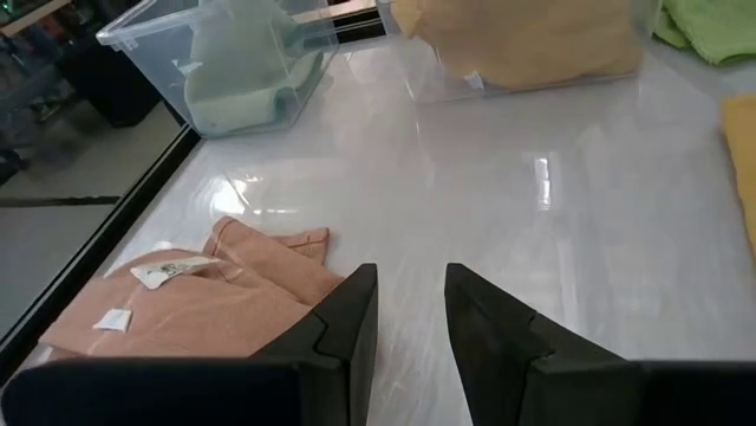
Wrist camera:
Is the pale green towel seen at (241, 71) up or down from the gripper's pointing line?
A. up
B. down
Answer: A
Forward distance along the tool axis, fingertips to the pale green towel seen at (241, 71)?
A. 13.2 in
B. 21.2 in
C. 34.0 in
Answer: A
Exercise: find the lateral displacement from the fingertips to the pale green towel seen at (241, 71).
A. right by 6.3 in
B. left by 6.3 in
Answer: B
